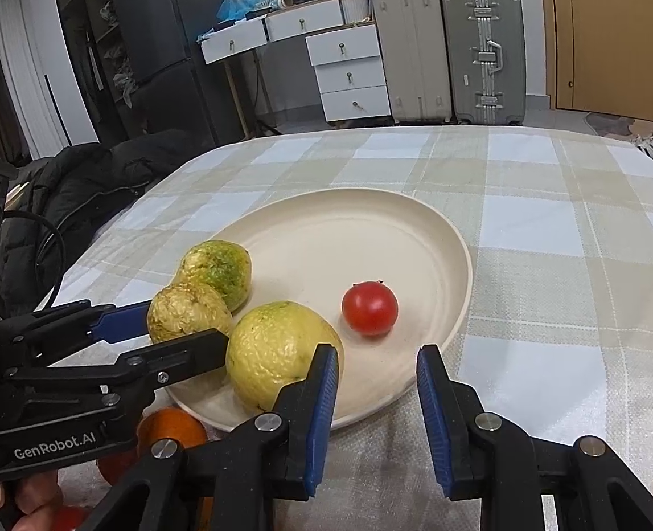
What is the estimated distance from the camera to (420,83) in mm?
1379

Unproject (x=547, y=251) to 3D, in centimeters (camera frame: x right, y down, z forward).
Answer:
(14.5, -1.0, 19.8)

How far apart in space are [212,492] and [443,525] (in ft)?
0.312

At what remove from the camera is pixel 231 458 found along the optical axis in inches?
2.53

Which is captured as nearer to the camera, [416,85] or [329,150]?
[329,150]

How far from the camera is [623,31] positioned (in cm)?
101.9

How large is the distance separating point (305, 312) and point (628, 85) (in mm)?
2248

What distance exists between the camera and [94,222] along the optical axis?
64.9 cm

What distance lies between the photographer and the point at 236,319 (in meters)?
0.216

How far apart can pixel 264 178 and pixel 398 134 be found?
0.556 ft

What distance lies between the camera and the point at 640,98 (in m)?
1.213

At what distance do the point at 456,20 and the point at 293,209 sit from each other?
1399 millimetres

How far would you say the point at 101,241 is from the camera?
39.6 centimetres

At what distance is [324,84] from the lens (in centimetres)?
154.6

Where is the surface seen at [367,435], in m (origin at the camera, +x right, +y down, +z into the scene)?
(0.017, 0.076, 0.144)

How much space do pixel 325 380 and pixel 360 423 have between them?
6.6 cm

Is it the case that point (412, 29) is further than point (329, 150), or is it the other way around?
point (412, 29)

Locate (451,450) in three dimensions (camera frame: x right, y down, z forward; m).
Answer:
(0.026, 0.040, 0.065)

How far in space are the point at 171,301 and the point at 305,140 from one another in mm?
343

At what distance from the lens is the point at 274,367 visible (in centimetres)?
12.8

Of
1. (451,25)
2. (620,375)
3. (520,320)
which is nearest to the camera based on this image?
(620,375)

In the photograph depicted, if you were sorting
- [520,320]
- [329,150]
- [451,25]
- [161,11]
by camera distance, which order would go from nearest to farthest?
[520,320], [329,150], [451,25], [161,11]

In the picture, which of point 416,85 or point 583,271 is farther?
point 416,85
